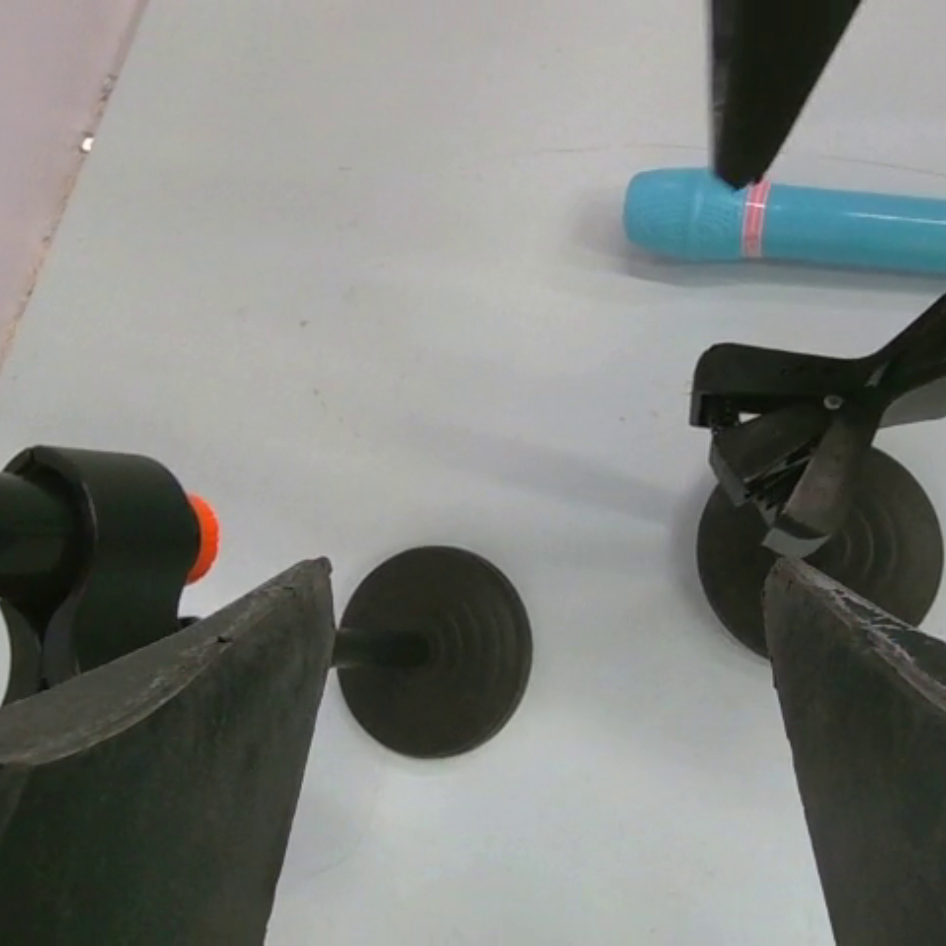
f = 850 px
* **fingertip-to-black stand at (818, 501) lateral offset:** Right: 59 millimetres.
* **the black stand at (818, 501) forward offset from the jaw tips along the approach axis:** 34 millimetres.
